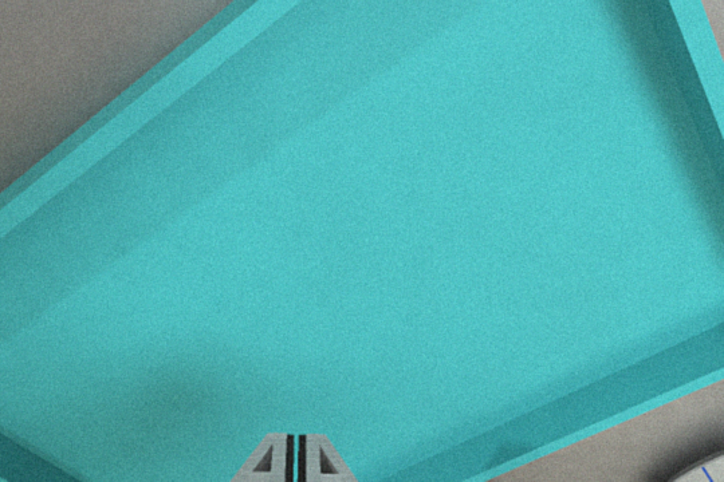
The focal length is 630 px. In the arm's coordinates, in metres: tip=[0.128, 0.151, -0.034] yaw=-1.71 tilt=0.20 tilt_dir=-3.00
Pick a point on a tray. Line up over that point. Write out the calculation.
Tray: at (337, 251)
Going straight down, the gripper lands at: (288, 284)
Error right in the image ≈ 0.013 m
Error up in the image ≈ 0.011 m
Image right, in the arm's axes = (cos(yaw), sin(yaw)) = (cos(-1.71), sin(-1.71)) = (-0.139, -0.990)
Image up, in the arm's axes = (-sin(yaw), cos(yaw)) = (0.990, -0.139)
Move = error right × image right + error up × image up = 0.013 × (-0.139, -0.990) + 0.011 × (0.990, -0.139) = (0.009, -0.014) m
New position = tip + move = (0.128, 0.151) + (0.009, -0.014) = (0.137, 0.137) m
Distance to move = √(0.009² + (-0.014)²) = 0.017 m
Lined up to begin with (within 0.02 m)? 0.017 < 0.02, so yes
